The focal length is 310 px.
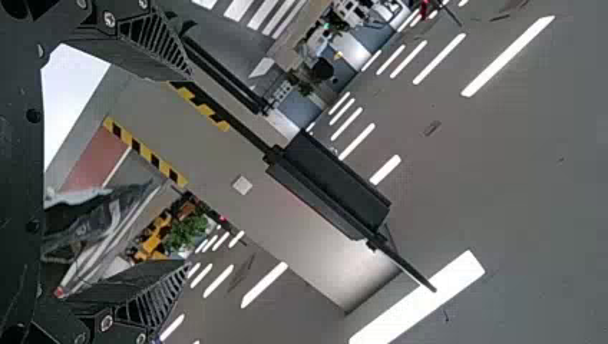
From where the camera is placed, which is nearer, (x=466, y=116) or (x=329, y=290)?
(x=329, y=290)

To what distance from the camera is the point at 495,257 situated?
203.8 cm

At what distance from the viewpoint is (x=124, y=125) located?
229.6cm

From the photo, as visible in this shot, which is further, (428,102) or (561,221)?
(428,102)

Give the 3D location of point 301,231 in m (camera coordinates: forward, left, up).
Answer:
(2.506, 0.023, -0.495)

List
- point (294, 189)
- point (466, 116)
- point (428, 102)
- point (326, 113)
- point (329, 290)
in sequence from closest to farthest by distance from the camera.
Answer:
1. point (294, 189)
2. point (329, 290)
3. point (466, 116)
4. point (428, 102)
5. point (326, 113)

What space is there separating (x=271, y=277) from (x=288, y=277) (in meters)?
0.412

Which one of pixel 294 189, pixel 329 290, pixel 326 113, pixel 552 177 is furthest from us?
pixel 326 113

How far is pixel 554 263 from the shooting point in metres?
1.708

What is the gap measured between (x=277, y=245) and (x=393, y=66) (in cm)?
746.0

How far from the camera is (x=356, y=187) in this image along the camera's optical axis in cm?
176.7

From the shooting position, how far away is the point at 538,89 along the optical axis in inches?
112.80

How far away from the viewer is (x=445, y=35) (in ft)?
21.727

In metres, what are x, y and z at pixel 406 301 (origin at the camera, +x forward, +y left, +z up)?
(2.359, -0.777, -1.007)

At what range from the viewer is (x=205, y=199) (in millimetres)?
2457

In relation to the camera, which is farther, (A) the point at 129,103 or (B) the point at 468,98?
(B) the point at 468,98

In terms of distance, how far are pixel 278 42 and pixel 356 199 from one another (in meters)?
5.031

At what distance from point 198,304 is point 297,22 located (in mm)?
6043

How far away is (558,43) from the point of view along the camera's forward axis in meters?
3.095

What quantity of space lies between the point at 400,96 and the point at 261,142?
17.584ft

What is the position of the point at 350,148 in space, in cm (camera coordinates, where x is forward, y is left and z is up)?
(652.7, -96.2, 46.0)

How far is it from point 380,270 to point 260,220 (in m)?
1.091

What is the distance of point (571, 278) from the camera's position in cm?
158.8
